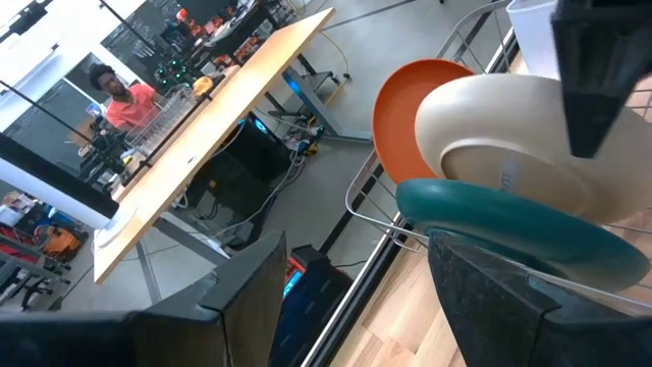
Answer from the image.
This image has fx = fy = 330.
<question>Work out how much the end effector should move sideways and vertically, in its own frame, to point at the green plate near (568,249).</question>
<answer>right 5.6 inches and down 2.1 inches</answer>
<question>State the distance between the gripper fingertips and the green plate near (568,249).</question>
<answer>6.8 inches</answer>
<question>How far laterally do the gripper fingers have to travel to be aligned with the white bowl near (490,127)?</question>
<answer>right 3.9 inches</answer>
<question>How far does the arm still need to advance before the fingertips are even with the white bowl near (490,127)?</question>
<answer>5.0 inches</answer>
